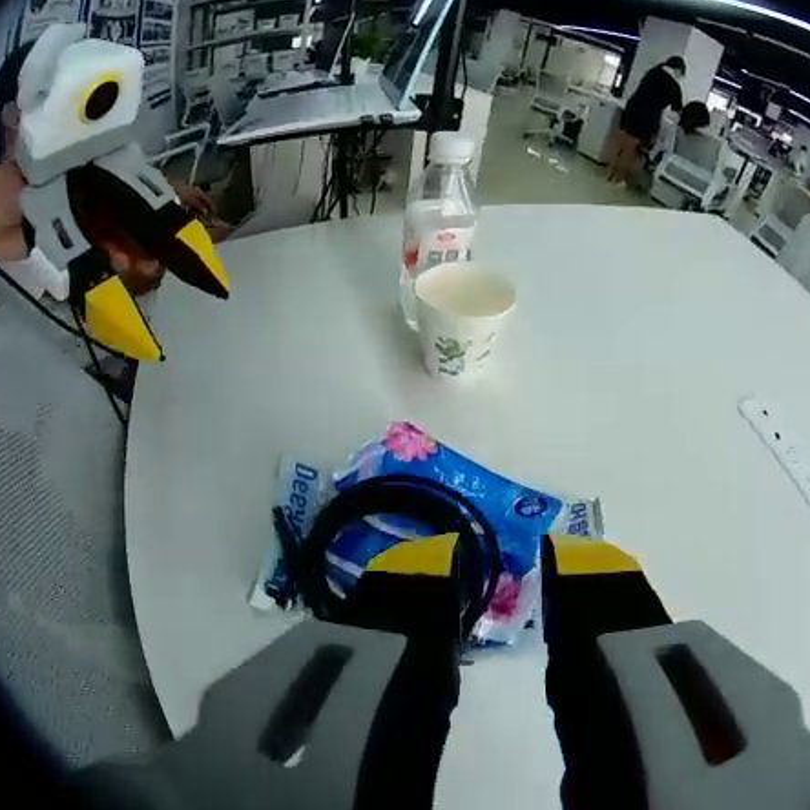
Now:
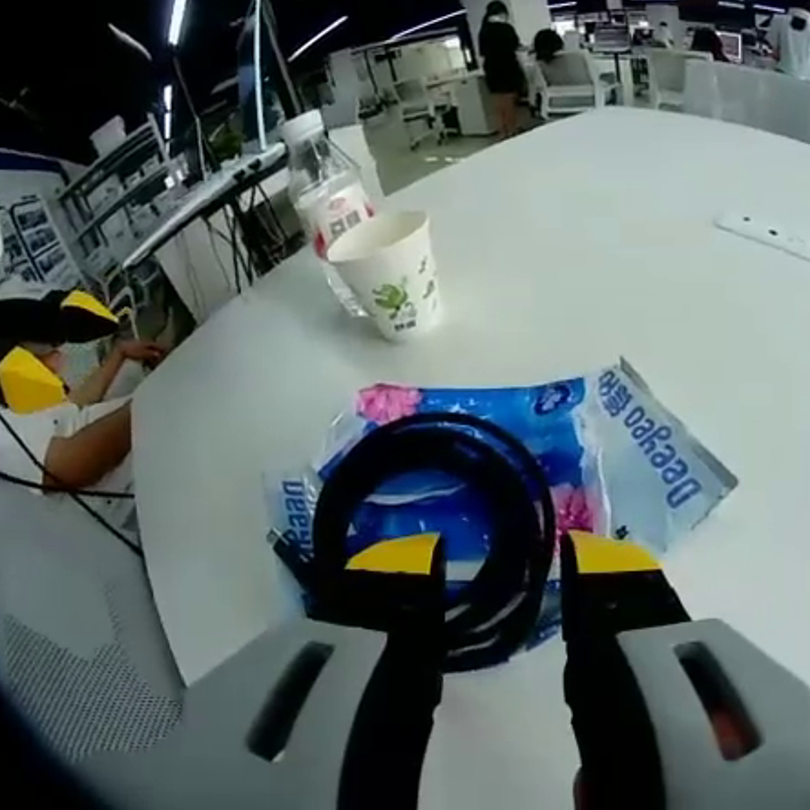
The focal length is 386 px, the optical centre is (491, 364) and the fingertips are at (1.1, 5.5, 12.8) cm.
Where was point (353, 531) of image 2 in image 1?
[338, 538]
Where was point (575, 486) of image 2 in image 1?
[515, 581]
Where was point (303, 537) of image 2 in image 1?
[296, 515]
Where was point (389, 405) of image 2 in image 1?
[409, 444]
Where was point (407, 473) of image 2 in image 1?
[402, 514]
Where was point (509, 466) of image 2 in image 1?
[480, 546]
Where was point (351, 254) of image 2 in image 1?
[437, 302]
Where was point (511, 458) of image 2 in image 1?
[483, 542]
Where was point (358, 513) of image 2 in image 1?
[351, 526]
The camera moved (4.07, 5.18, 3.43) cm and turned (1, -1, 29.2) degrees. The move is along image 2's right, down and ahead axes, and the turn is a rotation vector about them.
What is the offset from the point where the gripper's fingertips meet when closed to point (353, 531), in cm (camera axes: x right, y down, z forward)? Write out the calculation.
In image 1: (338, 538)
Lens distortion: too large to triangulate
Depth by eye: about 15.2 cm
Right of the camera: about -6.2 cm
Down from the camera: about 7.5 cm
From the fingertips = (right, down, depth) - fingertips = (-6.2, 7.5, 15.2) - (1.1, 5.5, 12.8) = (-7.3, 2.0, 2.4) cm
Would the fingertips close on that exact spot? no
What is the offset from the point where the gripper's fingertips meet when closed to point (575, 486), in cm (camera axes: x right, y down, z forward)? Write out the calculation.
In image 1: (515, 581)
Lens distortion: too large to triangulate
Depth by eye: about 14.9 cm
Right of the camera: about 3.4 cm
Down from the camera: about 5.0 cm
From the fingertips = (right, down, depth) - fingertips = (3.4, 5.0, 14.9) - (1.1, 5.5, 12.8) = (2.3, -0.5, 2.1) cm
Would the fingertips close on that exact spot? no
